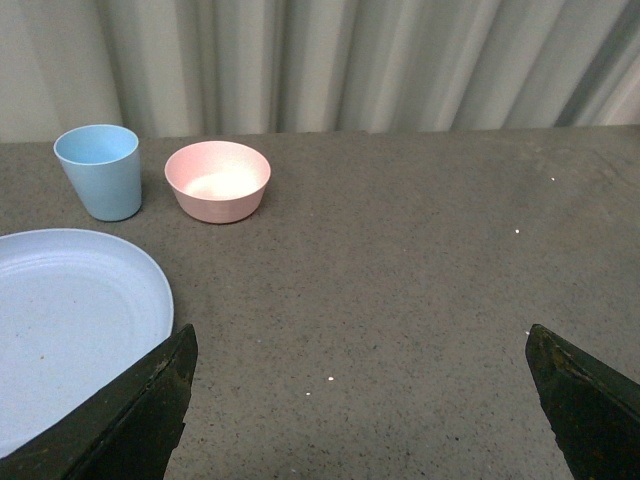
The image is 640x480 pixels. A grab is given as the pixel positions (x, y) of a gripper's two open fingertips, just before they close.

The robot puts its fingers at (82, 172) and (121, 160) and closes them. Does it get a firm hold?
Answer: No

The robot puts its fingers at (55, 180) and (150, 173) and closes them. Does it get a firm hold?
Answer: Yes

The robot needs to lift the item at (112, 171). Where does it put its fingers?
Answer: [[55, 175], [148, 161]]

